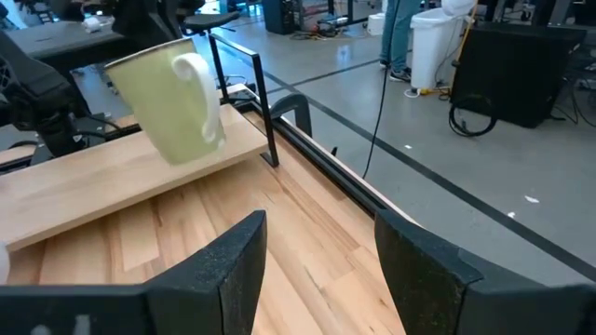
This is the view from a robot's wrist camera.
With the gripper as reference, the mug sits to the left.
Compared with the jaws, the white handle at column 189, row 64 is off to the left.
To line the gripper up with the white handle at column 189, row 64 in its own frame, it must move 0.048 metres up.
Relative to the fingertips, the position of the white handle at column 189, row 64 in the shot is higher.
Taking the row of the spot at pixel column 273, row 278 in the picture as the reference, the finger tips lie above it.
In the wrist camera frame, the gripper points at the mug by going up.
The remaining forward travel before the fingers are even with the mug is 0.206 metres.
